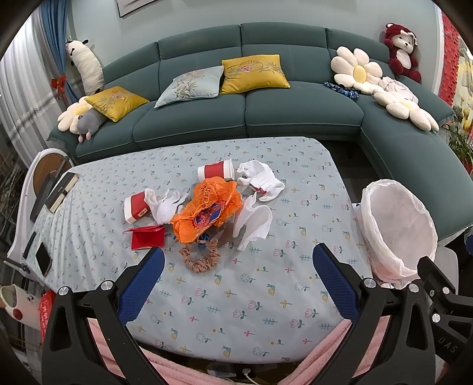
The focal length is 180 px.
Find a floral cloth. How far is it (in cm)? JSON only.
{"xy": [263, 306], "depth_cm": 25.7}
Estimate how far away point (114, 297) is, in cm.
6.1
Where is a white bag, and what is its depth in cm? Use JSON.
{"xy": [383, 217], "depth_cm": 41.6}
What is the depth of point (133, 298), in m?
0.070
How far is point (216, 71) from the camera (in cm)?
104.4
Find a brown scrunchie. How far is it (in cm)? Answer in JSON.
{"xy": [209, 262], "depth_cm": 31.0}
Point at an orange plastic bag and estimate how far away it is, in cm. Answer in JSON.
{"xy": [215, 199], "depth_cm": 35.3}
